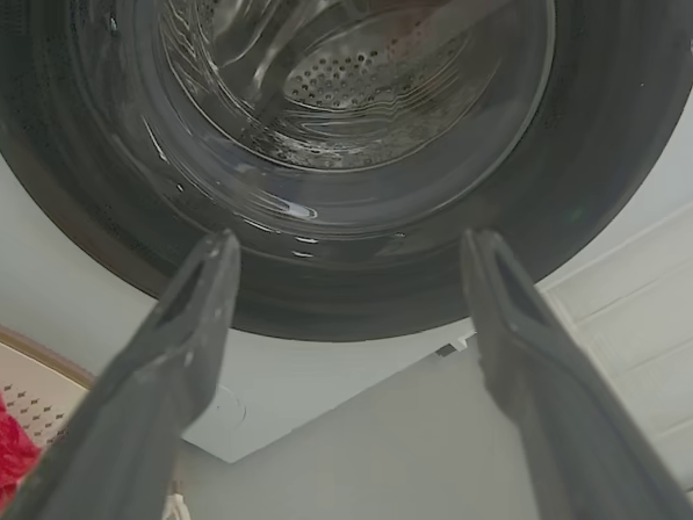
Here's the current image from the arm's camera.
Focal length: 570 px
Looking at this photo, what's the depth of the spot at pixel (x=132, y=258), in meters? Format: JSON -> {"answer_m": 0.481}
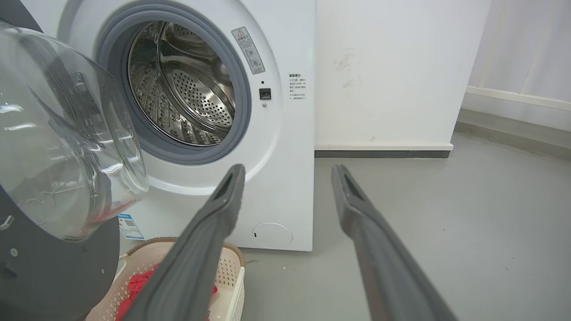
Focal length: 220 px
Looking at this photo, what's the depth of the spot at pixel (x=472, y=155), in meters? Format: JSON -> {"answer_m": 1.095}
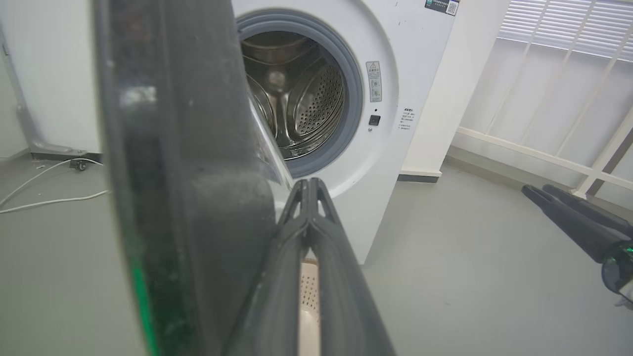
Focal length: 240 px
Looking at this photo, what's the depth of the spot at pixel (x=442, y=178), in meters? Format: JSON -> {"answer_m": 1.483}
